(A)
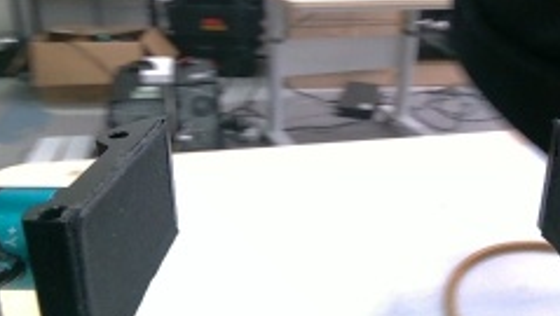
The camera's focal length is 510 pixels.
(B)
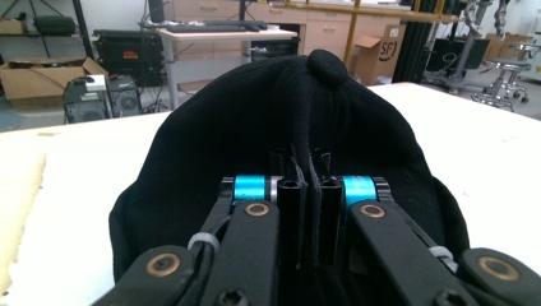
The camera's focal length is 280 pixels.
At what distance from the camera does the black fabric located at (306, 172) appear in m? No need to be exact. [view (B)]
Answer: 0.1 meters
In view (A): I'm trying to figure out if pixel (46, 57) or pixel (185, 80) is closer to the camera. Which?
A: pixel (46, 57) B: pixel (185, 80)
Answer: B
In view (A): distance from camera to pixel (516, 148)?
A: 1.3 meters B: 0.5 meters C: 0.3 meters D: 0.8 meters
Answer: B
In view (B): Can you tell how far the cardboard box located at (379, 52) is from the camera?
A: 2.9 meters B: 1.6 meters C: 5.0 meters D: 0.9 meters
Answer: A
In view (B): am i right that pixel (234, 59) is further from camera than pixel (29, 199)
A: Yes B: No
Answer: A
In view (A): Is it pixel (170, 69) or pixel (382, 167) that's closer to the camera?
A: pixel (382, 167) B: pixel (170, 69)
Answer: A
